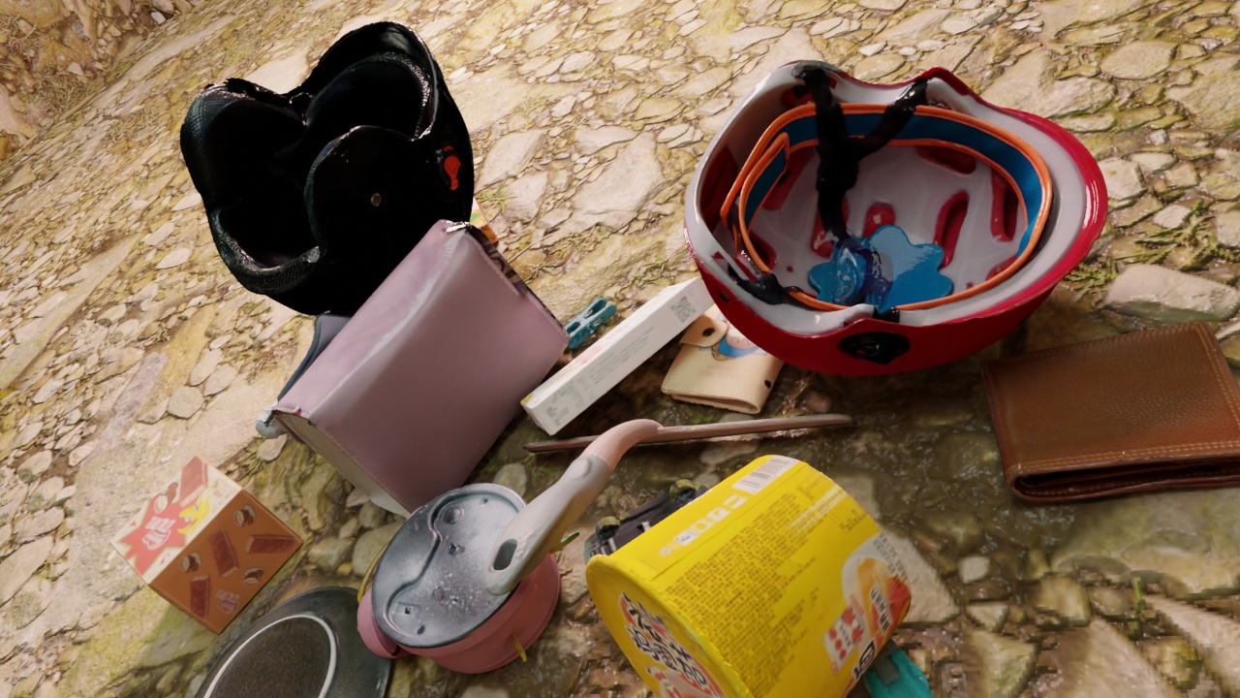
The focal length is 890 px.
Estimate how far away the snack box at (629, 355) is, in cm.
67.4
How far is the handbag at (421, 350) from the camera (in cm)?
68.6
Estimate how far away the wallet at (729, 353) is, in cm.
65.9
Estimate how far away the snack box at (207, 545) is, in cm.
71.3
